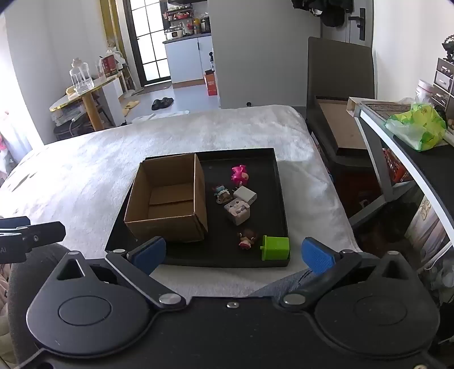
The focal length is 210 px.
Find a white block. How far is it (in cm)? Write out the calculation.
Position in the image: (245, 194)
Opposite edges: (236, 190), (255, 200)
Size in pixels = √((255 − 236)² + (200 − 190)²) = 21 px
Physical size ≈ 5.1 cm
Distance from the camera = focal length × physical size ÷ size in pixels = 210 × 5.1 ÷ 21 = 51.0 cm
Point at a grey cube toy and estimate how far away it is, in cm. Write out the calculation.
Position in the image: (237, 211)
Opposite edges: (232, 200), (245, 220)
Size in pixels = √((245 − 232)² + (220 − 200)²) = 24 px
Physical size ≈ 5.3 cm
Distance from the camera = focal length × physical size ÷ size in pixels = 210 × 5.3 ÷ 24 = 46.4 cm
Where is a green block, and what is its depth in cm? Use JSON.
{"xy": [276, 247], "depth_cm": 36.6}
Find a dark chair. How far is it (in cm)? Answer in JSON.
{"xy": [338, 85], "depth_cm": 84.2}
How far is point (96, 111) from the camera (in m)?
1.15
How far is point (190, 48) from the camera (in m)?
2.38
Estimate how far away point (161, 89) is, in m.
2.80
